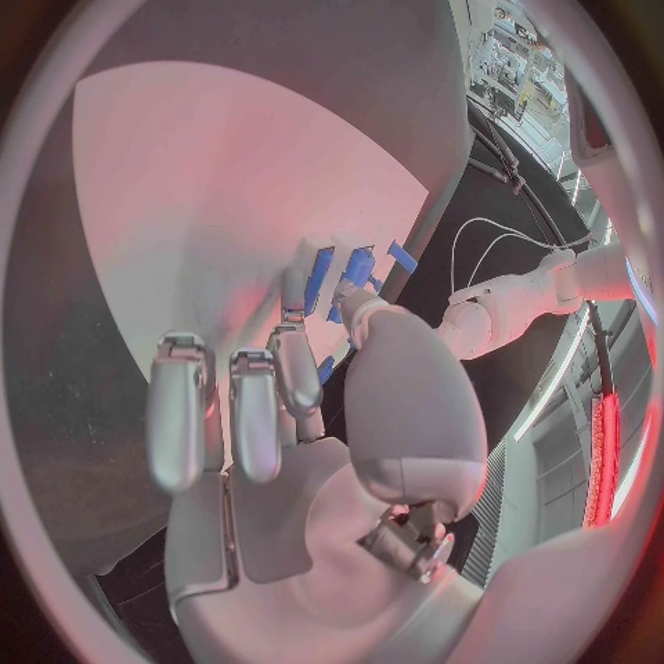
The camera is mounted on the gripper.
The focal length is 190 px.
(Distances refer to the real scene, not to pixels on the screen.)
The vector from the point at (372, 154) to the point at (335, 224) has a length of 2 in.
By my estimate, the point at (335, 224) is 5 in from the camera.
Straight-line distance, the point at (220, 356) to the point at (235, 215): 3 in.
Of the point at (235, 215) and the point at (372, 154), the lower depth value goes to the point at (235, 215).
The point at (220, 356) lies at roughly 5 in from the camera.
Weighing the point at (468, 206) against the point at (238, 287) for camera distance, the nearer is the point at (238, 287).
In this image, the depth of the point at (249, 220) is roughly 3 in.
